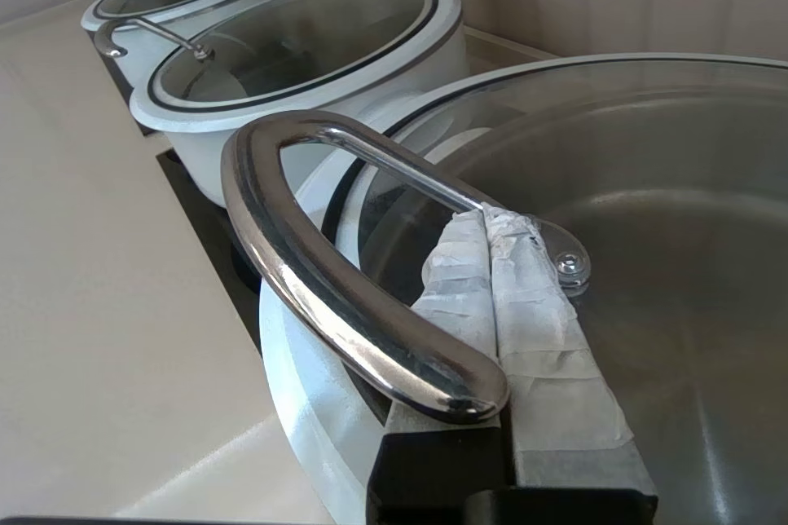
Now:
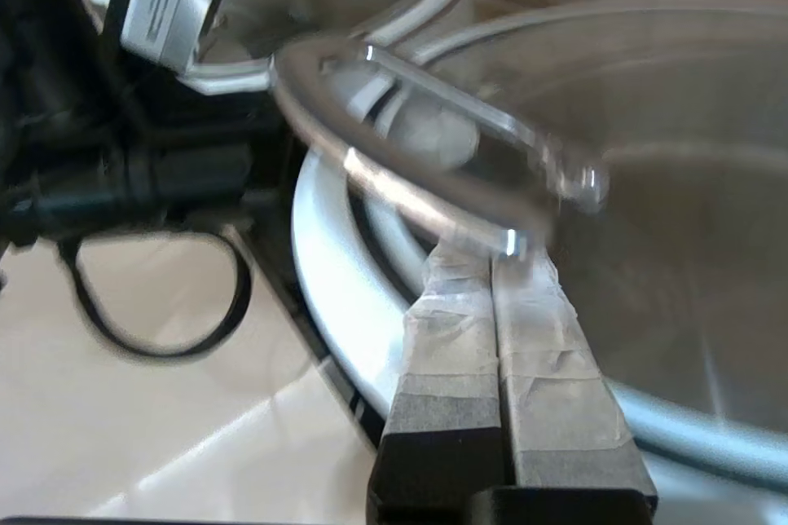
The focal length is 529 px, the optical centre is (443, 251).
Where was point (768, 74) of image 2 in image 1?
[763, 128]
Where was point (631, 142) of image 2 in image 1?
[622, 193]
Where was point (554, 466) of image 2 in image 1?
on the gripper
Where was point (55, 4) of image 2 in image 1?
moved
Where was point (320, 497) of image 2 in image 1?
out of view
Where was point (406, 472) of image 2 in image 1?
on the gripper
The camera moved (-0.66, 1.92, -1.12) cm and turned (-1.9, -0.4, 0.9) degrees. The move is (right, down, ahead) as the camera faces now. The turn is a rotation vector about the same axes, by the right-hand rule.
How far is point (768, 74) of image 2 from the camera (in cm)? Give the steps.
In image 1: (763, 128)
Lens distortion: small
Without the rotation = (763, 128) rotated by (1.9, 0.4, -0.9) degrees = (769, 104)
Parallax in y = 104 - 74 = 30 px
Pixels from centre = 104 - 251 = -147 px
Depth = (focal length * move down - pixels from centre * move ahead) / parallax = (529 * 1.92 - (-147) * (-1.12)) / 30 = (1015.68 - 164.64) / 30 = 851.04 / 30 = 28.4 cm
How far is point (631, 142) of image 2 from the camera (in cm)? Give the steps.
In image 1: (622, 193)
Lens distortion: small
Without the rotation = (622, 193) rotated by (1.9, 0.4, -0.9) degrees = (626, 172)
Parallax in y = 172 - 142 = 30 px
Pixels from centre = 172 - 251 = -79 px
Depth = (focal length * move down - pixels from centre * move ahead) / parallax = (529 * 1.92 - (-79) * (-1.12)) / 30 = (1015.68 - 88.48) / 30 = 927.2 / 30 = 30.9 cm
